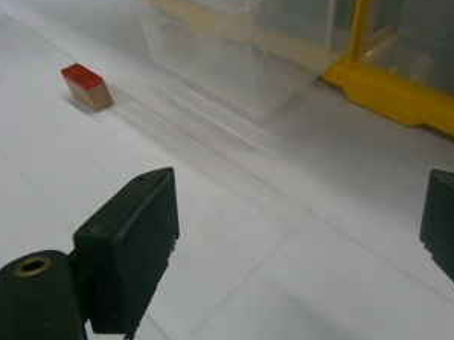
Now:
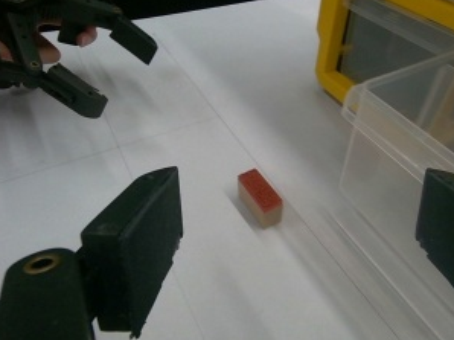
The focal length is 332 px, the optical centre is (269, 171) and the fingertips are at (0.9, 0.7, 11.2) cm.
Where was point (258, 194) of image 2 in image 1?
[80, 80]
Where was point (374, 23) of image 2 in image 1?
out of view
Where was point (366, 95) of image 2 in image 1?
out of view
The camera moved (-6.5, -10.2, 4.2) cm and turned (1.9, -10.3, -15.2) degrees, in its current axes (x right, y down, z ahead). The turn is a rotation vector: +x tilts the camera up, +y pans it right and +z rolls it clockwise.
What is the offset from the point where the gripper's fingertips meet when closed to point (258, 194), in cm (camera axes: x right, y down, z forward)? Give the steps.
Match in image 1: (80, 80)
Lens distortion: small
Corrected for the turn = (80, 80) rotated by (-1.9, 10.3, 15.2) degrees = (179, 63)
Shift in y = 63 - 194 = -131 px
Pixels from centre = 63 - 171 = -108 px
Depth = (focal length * move down - pixels from centre * move ahead) / shift = (332 * (-10.2) - (-108) * 4.2) / (-131) = (-3386.4 - (-453.6)) / (-131) = -2932.8 / (-131) = 22.4 cm
Right of the camera = (x - centre x) * depth / focal length = (258 - 269) * 22.4 / 332 = -0.7 cm
Down from the camera = (y - centre y) * depth / focal length = (194 - 171) * 22.4 / 332 = 1.6 cm
From the fingertips = (right, down, depth) - fingertips = (-0.7, 1.6, 22.4) - (0.9, 0.7, 11.2) = (-1.6, 0.9, 11.2) cm
Would closing now pinch that exact spot? no
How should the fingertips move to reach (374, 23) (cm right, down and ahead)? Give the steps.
Match in image 1: out of view, so can't triangulate
Estimated depth ~ 27.3 cm
Right of the camera = (x - centre x) * depth / focal length = (374 - 269) * 27.3 / 332 = 8.6 cm
Down from the camera = (y - centre y) * depth / focal length = (23 - 171) * 27.3 / 332 = -12.2 cm
From the fingertips = (right, down, depth) - fingertips = (8.6, -12.2, 27.3) - (0.9, 0.7, 11.2) = (7.7, -12.9, 16.1) cm
Would closing now pinch that exact spot? no
